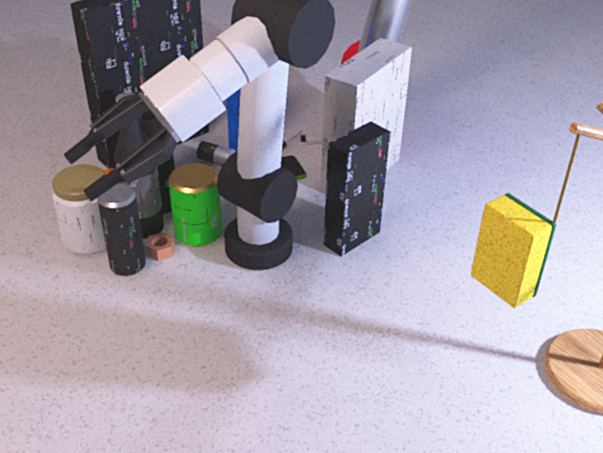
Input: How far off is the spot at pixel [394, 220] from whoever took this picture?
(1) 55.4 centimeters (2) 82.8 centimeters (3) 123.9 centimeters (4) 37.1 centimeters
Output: (3) 123.9 centimeters
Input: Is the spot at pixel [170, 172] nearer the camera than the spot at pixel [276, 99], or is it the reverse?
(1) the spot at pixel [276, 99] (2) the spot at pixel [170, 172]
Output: (1) the spot at pixel [276, 99]
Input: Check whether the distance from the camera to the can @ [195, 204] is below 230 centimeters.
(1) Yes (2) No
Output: (1) Yes
